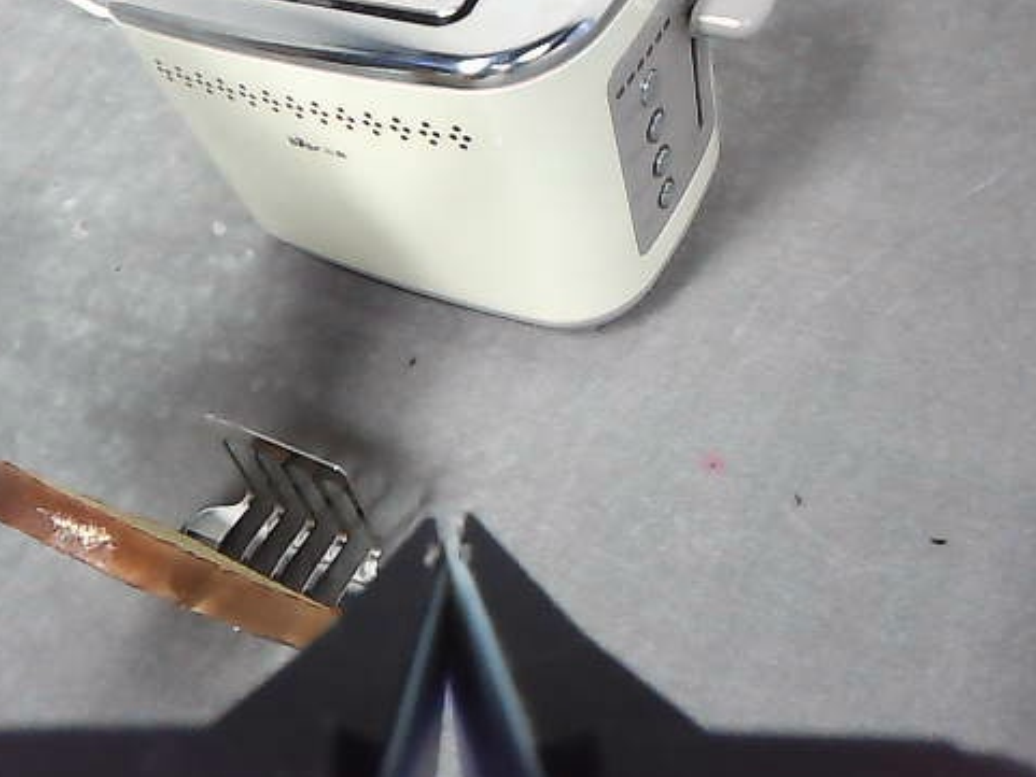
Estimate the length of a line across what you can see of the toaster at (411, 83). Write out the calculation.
Real size ≈ 24.6 cm
Edge pixels: (160, 83), (714, 83)
Size in pixels = 714 - 160 = 554 px
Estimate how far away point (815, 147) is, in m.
0.490
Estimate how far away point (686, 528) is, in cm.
40.5
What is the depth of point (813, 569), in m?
0.383
